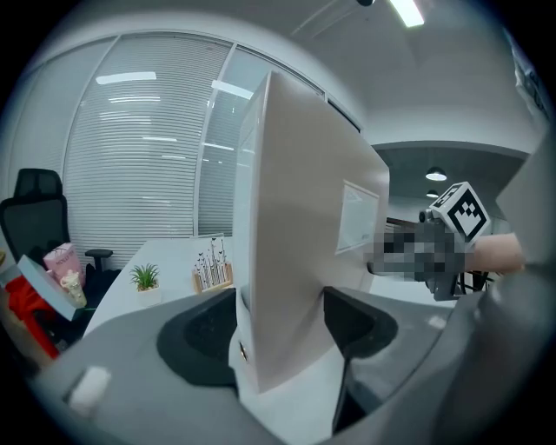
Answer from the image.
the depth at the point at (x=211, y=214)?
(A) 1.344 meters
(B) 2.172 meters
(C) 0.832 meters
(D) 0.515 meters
(C)
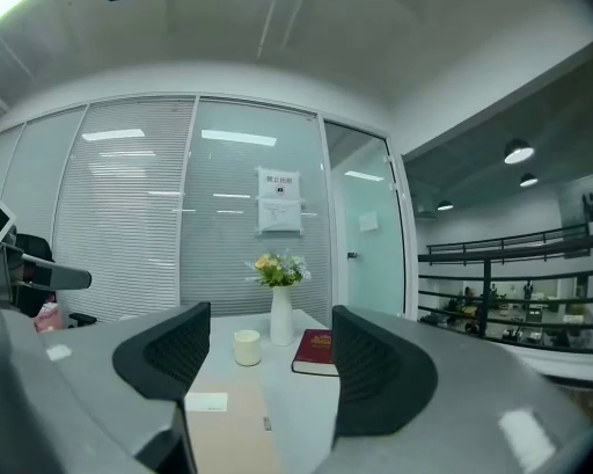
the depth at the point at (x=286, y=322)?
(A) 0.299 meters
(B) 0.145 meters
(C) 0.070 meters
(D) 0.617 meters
(D)
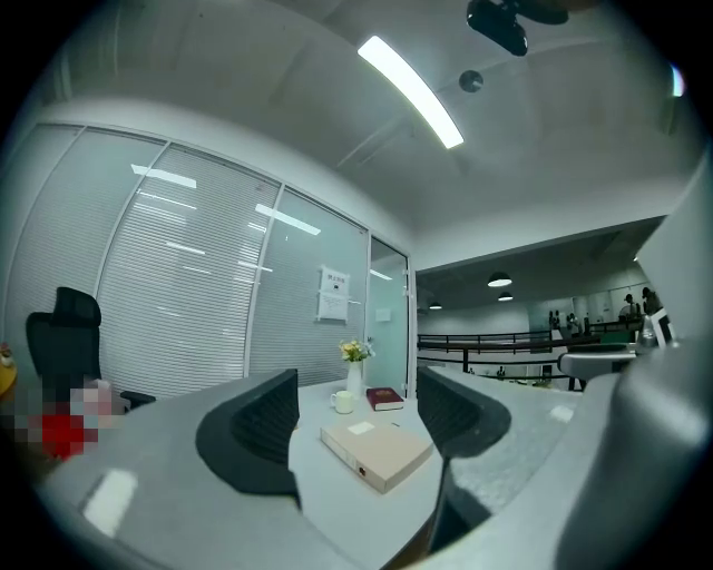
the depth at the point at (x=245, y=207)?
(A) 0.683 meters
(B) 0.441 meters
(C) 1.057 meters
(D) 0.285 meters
(C)
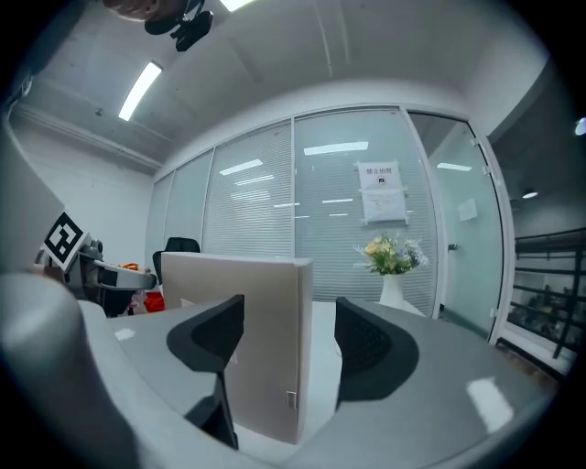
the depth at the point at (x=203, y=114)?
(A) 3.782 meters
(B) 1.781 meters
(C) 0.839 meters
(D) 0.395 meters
(B)
